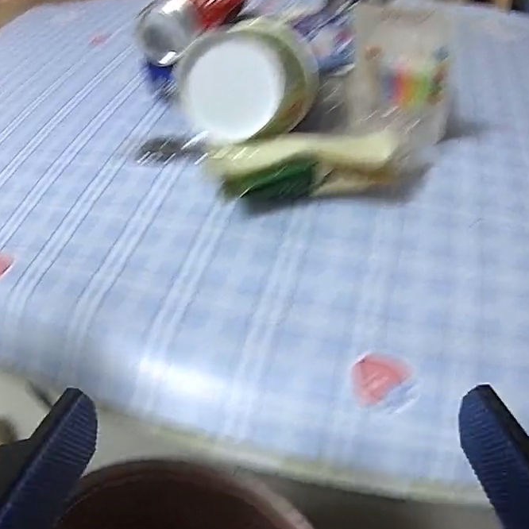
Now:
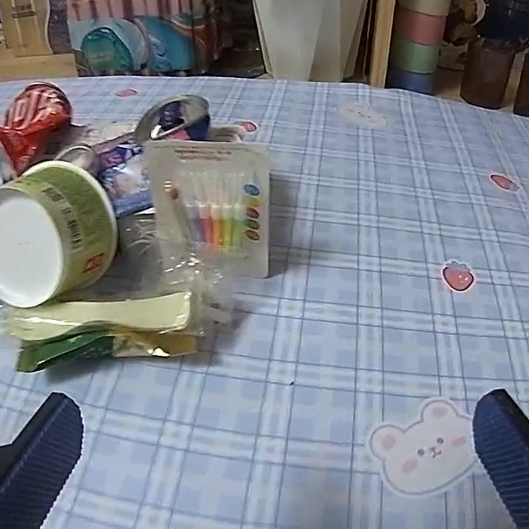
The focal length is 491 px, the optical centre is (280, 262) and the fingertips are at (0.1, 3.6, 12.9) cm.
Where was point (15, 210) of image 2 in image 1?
[226, 54]
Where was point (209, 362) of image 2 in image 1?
[402, 200]
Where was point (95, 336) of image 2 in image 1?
[301, 168]
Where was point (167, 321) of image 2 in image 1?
[376, 154]
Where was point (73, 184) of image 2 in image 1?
[284, 35]
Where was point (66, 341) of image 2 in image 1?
[272, 173]
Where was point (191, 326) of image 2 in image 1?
[392, 164]
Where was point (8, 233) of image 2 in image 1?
[217, 75]
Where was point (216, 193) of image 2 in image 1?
[412, 53]
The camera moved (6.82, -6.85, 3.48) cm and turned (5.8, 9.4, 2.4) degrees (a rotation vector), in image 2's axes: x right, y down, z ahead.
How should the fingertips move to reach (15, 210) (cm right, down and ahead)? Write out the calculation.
In image 1: (226, 54)
Lens distortion: too large to triangulate
Depth by eye ≈ 24.9 cm
Right of the camera ≈ -15.1 cm
Down from the camera ≈ -3.0 cm
Offset = (right, down, depth) − fingertips = (-15.1, -3.0, 24.9) − (0.1, 3.6, 12.9) = (-15.2, -6.6, 12.0) cm
Between the fingers? no
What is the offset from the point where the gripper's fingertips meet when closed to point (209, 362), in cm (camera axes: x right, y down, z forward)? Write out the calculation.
In image 1: (402, 200)
Lens distortion: small
Without the rotation = (402, 200) rotated by (-5.8, -9.4, -2.4) degrees = (317, 248)
Shift in y = 248 − 362 = -114 px
Pixels from centre = 248 − 262 = -14 px
Depth = (focal length × move down − pixels from centre × move ahead) / shift = (491 × (-6.85) − (-14) × 3.48) / (-114) = (-3363.35 − (-48.72)) / (-114) = -3314.63 / (-114) = 29.1 cm
Right of the camera ≈ -4.3 cm
Down from the camera ≈ 6.1 cm
Offset = (right, down, depth) − fingertips = (-4.3, 6.1, 29.1) − (0.1, 3.6, 12.9) = (-4.4, 2.5, 16.2) cm
Between the fingers? no
